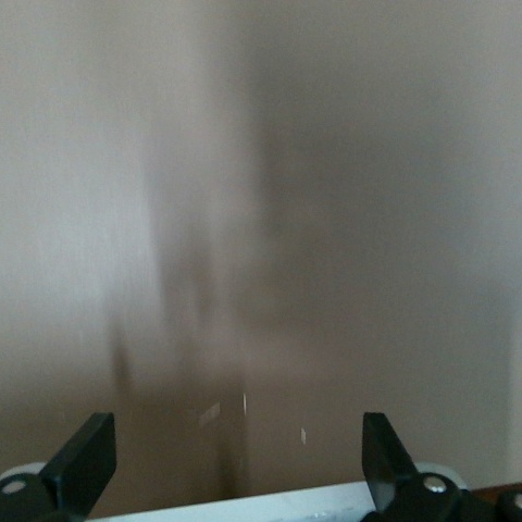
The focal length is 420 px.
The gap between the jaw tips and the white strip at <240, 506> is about 1.1 inches.
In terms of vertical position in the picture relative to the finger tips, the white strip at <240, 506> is further down.
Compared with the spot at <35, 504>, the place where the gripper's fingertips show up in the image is higher.
